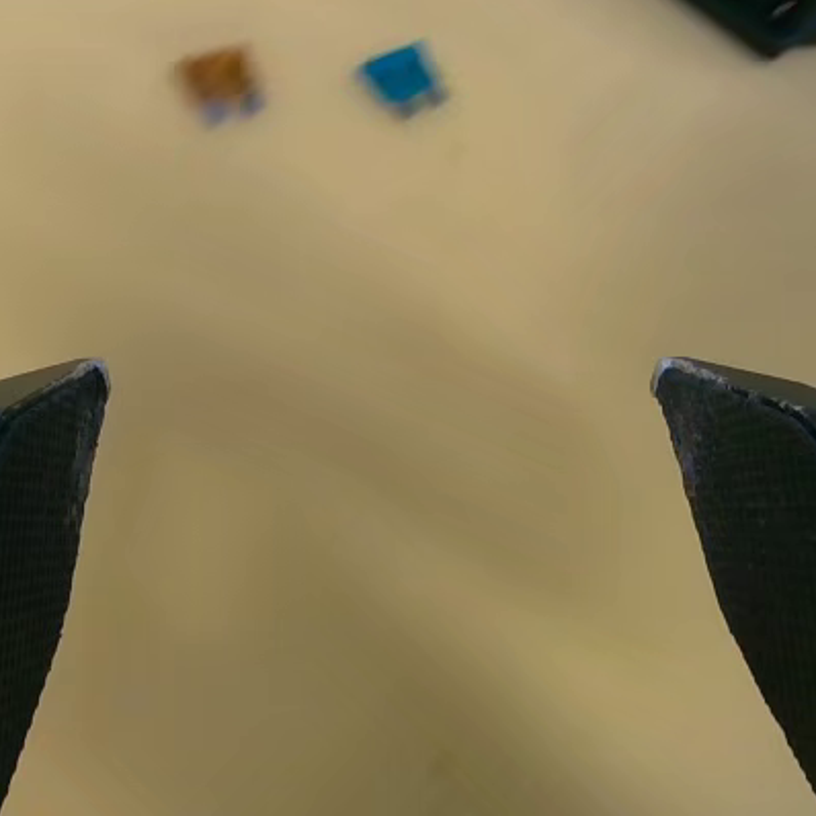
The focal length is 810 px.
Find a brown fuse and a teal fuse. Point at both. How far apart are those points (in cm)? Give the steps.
Brown fuse: at (218, 85), depth ≈ 20.5 cm
Teal fuse: at (400, 74), depth ≈ 21.2 cm
Offset across the image ≈ 4.8 cm
Depth offset = 21.2 − 20.5 = 0.7 cm
Distance = √(offset across the image² + depth offset²) = √(4.8² + 0.7²) = 4.9 cm
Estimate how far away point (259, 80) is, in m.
0.208
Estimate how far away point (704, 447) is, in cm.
9.2
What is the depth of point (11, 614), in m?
0.072
